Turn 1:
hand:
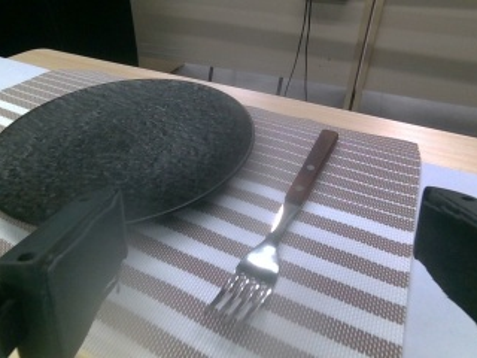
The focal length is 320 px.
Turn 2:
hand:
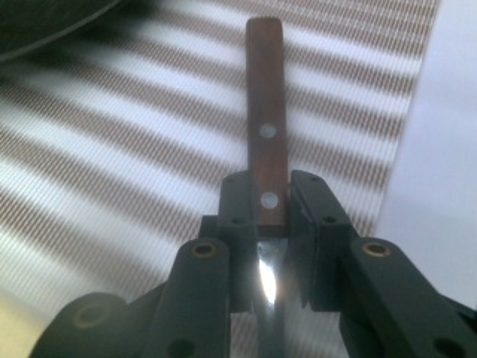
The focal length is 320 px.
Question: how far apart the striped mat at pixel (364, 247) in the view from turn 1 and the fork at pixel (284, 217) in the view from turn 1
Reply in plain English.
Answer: Roughly 0.054 m.

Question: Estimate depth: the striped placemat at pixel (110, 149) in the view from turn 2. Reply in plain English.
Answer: 0.128 m from the camera.

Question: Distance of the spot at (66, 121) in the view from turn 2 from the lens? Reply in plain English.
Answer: Looks like 0.135 m.

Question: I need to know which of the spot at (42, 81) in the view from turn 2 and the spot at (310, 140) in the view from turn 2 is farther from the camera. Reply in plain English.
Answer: The spot at (42, 81) in the view from turn 2, by depth.

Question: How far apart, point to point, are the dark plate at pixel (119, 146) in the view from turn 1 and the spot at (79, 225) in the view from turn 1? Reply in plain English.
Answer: About 0.215 m.

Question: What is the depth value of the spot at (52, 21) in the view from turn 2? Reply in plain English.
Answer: Somewhere near 0.143 m.

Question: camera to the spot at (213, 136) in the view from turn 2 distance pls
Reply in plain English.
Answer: Estimated at 0.127 m.

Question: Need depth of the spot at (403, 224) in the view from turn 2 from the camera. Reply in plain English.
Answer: About 0.108 m from the camera.

